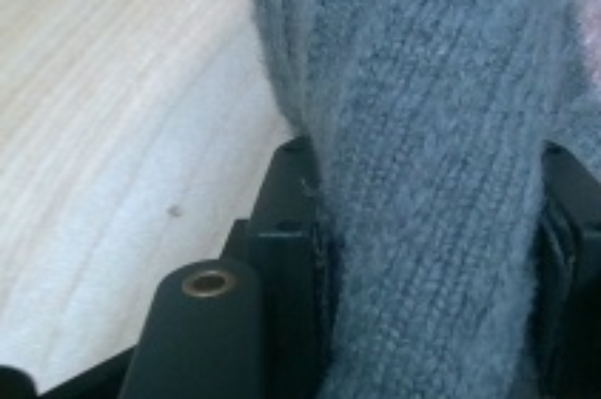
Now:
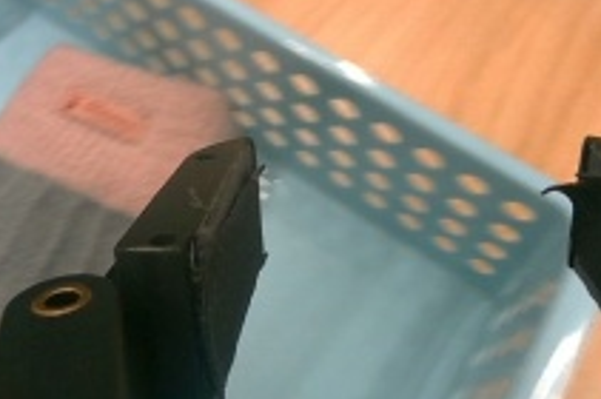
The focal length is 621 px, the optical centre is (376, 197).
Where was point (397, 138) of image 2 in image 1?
out of view
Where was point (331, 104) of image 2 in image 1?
out of view
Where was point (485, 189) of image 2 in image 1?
out of view
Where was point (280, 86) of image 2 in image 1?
out of view
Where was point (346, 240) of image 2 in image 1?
out of view
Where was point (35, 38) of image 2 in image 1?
out of view
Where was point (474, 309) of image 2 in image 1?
out of view
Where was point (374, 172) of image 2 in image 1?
out of view
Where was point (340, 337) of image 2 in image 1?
out of view
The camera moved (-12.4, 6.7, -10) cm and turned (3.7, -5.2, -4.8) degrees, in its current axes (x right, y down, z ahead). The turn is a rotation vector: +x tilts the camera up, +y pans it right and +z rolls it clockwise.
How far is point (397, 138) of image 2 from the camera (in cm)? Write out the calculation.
Same point in image 1: out of view, so can't triangulate
Depth by eye ≈ 18.5 cm
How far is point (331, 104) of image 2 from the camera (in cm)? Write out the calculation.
Same point in image 1: out of view, so can't triangulate
Depth by eye ≈ 19.2 cm
